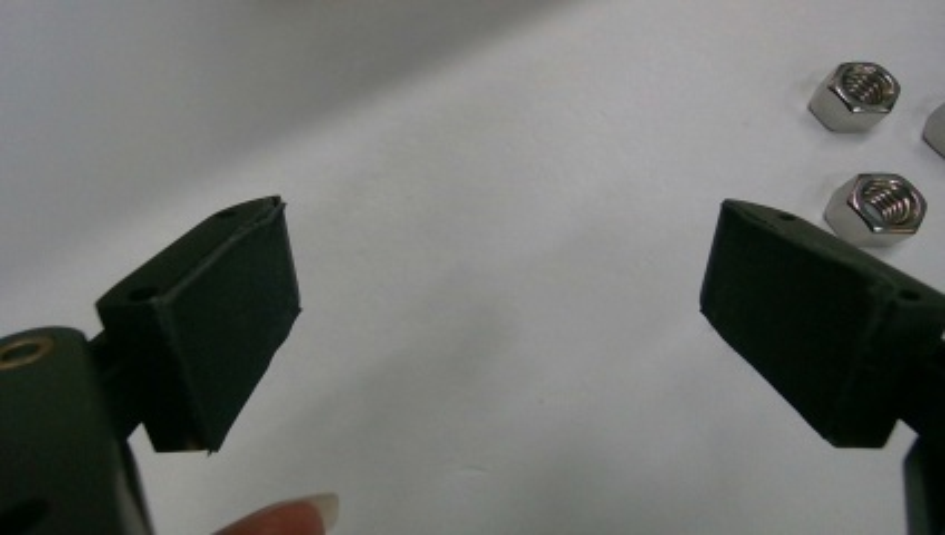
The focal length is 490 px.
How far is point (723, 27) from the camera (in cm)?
18.9
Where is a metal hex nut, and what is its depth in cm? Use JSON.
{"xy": [877, 206], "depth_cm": 15.0}
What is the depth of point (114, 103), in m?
0.185
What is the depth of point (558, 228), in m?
0.161
